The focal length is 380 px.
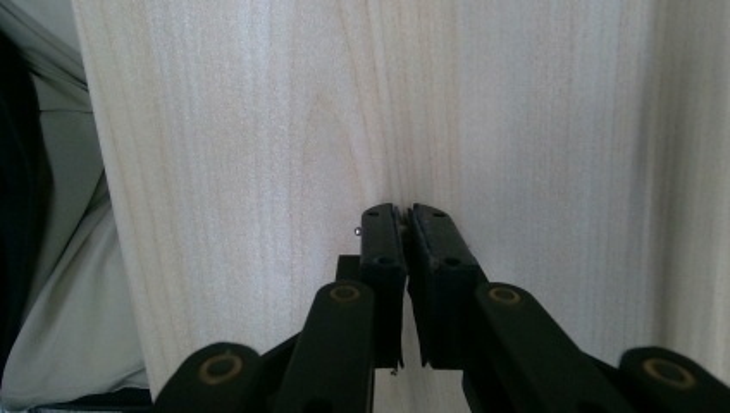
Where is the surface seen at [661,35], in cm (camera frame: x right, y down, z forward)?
(7.7, -4.4, 9.6)

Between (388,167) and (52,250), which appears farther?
(52,250)

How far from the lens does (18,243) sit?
194 millimetres

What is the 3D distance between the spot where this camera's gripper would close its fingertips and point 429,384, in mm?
52

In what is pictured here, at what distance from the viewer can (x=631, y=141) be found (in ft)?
0.332

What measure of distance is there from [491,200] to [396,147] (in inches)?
1.22

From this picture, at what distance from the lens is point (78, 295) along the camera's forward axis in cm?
22.1

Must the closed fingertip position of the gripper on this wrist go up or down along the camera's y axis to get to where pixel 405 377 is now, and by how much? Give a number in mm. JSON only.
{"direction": "down", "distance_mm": 48}

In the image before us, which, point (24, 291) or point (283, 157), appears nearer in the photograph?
point (283, 157)

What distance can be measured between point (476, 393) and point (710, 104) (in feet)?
0.324

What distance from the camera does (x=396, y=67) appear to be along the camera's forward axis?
0.102 meters

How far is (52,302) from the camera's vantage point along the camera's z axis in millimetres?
219

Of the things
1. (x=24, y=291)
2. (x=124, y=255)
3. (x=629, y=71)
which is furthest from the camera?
(x=24, y=291)

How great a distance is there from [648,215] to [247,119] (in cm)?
11.7

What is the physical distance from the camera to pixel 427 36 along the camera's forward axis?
0.100 metres

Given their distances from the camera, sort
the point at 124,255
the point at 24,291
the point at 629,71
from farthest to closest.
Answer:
the point at 24,291 → the point at 124,255 → the point at 629,71

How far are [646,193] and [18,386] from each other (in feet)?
1.055

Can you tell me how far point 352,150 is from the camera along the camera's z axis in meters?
0.107

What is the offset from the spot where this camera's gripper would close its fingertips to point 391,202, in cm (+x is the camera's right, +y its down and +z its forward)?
(-0.1, -0.8, -0.3)

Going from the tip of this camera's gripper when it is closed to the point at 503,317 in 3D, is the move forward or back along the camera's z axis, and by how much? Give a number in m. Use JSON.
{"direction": "back", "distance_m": 0.053}

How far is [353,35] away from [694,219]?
107 millimetres

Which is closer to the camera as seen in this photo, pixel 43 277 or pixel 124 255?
pixel 124 255

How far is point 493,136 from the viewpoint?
103mm

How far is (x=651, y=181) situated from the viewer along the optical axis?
10.3 centimetres

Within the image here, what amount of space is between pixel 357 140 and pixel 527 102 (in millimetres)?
48

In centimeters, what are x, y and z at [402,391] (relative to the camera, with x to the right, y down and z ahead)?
(1.2, 6.0, 12.0)

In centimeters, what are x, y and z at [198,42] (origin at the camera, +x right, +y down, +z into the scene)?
(-4.6, -4.6, 10.4)
